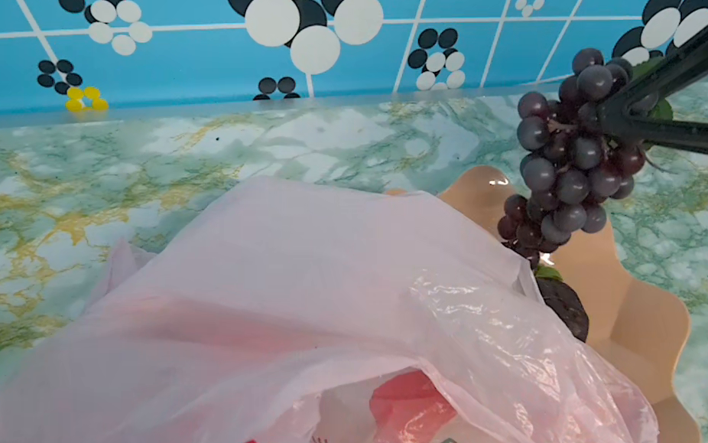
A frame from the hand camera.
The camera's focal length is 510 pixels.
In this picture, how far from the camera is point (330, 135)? 53.3 cm
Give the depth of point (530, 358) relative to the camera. 23.5 cm
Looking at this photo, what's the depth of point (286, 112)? 54.7 cm
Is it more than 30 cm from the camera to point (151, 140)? yes
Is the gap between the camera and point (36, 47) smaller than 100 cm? yes
